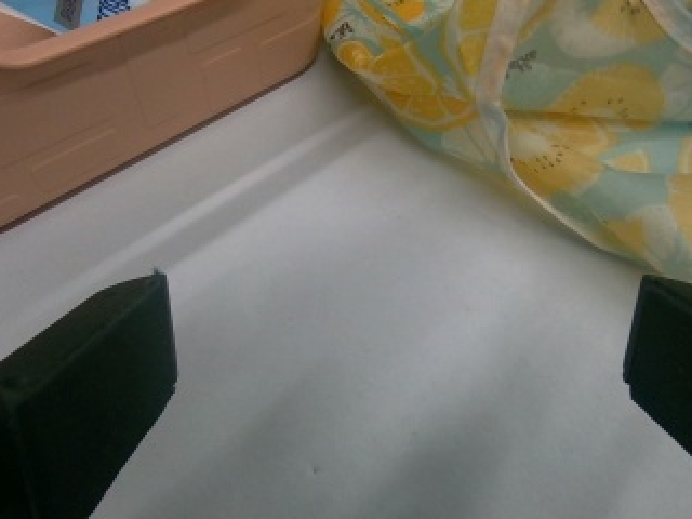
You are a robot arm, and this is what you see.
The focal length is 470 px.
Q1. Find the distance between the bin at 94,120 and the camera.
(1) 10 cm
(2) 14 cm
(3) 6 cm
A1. (2) 14 cm

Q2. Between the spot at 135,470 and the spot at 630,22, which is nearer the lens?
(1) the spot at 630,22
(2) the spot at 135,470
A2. (2) the spot at 135,470

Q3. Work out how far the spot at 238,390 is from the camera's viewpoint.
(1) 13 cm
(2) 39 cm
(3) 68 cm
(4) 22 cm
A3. (1) 13 cm

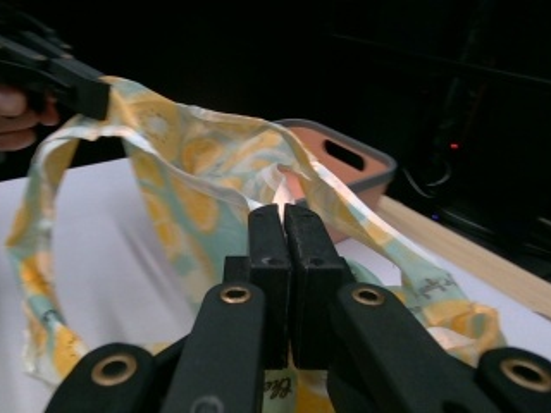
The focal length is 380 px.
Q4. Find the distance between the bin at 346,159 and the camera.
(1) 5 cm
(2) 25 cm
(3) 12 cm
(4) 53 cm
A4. (4) 53 cm

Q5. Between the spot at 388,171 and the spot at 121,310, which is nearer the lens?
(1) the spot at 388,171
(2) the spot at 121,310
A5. (2) the spot at 121,310

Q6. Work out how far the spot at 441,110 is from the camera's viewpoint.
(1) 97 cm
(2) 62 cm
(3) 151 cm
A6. (3) 151 cm

